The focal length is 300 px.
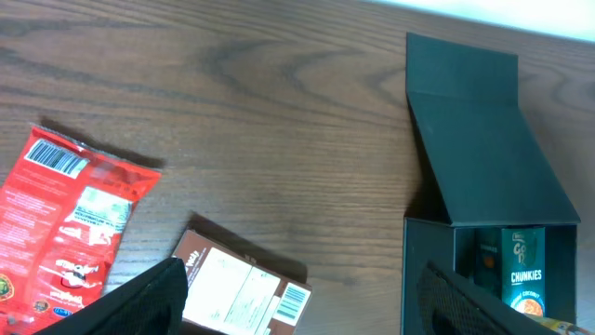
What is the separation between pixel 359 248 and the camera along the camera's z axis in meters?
0.368

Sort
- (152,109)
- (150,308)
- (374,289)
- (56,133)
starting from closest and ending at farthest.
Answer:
(150,308) < (56,133) < (152,109) < (374,289)

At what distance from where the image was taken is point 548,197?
37.1cm

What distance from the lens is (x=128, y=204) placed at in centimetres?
27.0

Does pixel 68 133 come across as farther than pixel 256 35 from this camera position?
No

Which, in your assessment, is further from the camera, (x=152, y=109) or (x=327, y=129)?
(x=327, y=129)

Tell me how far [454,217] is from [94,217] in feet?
1.129

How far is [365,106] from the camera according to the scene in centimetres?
37.5

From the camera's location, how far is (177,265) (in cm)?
9.0

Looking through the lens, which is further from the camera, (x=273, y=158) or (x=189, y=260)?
(x=273, y=158)

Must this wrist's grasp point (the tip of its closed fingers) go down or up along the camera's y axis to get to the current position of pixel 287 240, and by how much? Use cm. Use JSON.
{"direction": "down", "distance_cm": 4.8}

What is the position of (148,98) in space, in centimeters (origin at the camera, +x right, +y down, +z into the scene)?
(-15.2, -7.0, 30.2)

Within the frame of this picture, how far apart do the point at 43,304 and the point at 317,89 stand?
1.090 ft

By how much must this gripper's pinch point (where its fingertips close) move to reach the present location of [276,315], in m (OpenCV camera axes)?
(-0.023, 0.117, 0.212)

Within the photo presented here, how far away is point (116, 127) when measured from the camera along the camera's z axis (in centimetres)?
29.3

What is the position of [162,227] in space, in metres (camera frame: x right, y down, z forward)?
(-0.139, 0.060, 0.303)

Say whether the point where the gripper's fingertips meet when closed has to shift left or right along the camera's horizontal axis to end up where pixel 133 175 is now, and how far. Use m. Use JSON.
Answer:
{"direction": "left", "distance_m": 0.151}

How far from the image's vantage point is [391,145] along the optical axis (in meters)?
0.385

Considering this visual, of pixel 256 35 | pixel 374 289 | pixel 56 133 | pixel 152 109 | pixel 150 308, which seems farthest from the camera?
pixel 374 289

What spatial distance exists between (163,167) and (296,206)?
0.147 meters

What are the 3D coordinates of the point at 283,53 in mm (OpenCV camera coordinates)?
(-19, -131, 345)

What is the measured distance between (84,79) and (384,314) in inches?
16.58

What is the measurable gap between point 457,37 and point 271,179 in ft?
1.088

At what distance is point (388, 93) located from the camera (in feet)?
1.264

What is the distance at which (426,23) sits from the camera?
1.335 ft

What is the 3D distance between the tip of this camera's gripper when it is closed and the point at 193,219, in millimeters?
243
